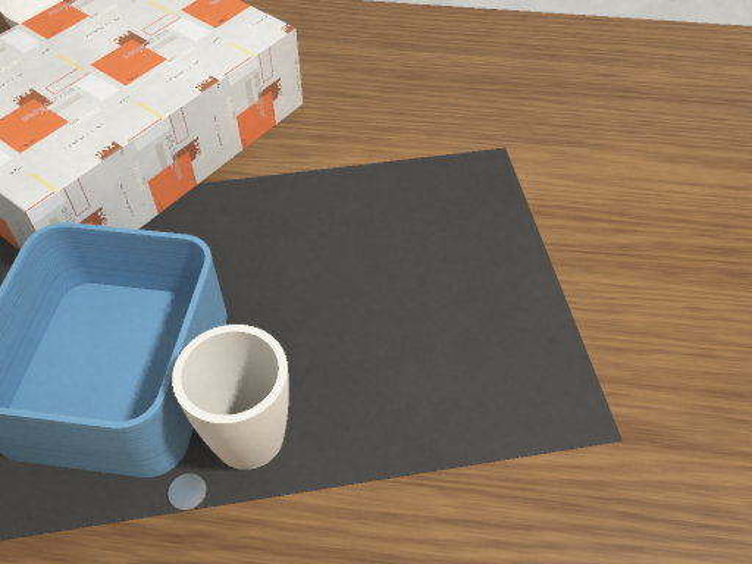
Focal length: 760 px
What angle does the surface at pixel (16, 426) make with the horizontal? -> 90 deg
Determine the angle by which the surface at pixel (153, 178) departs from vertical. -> 0 deg
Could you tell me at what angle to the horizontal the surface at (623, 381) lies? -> 0 deg
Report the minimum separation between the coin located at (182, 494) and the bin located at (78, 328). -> 0.8 cm
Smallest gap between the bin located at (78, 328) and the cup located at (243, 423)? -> 0.6 cm
